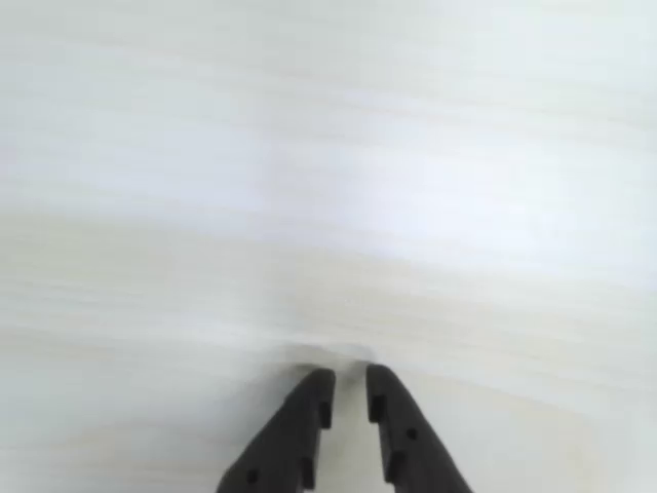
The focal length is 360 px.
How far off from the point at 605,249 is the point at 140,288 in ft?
0.512

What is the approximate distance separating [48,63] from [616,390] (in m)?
0.221

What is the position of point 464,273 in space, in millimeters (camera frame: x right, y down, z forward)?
(55, 1, 119)

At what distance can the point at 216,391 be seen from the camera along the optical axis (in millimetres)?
119

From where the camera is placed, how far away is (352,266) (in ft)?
0.390

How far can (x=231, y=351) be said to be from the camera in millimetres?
119

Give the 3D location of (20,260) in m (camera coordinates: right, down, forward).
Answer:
(-0.093, -0.003, 0.119)

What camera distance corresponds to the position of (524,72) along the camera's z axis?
4.67 inches

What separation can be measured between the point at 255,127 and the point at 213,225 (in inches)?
1.39

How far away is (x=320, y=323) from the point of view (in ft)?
0.390

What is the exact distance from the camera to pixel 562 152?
119 mm

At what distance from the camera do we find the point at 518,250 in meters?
0.119

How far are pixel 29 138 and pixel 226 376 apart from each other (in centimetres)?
10.3

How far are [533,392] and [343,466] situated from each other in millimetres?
68

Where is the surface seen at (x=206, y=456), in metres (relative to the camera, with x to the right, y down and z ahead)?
(-0.031, 0.063, 0.120)

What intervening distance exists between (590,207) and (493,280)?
1.60 inches

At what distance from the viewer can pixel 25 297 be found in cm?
11.9

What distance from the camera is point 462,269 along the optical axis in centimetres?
11.9
